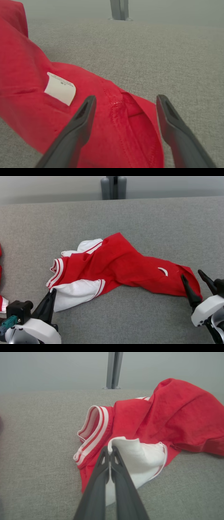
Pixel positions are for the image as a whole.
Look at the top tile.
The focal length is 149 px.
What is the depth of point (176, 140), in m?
0.074
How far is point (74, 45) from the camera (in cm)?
26.3
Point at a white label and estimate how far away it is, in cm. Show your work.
Location: (60, 88)
Edges: (48, 82), (74, 96)
Size in the image = sqrt((74 - 48)**2 + (96 - 82)**2) = 30 px
Physical size ~ 2.4 cm
Depth = focal length * physical size / size in the image = 149 * 2.4 / 30 = 11.9 cm
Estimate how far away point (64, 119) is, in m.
0.110
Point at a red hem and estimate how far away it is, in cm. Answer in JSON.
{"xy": [136, 129], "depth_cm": 14.6}
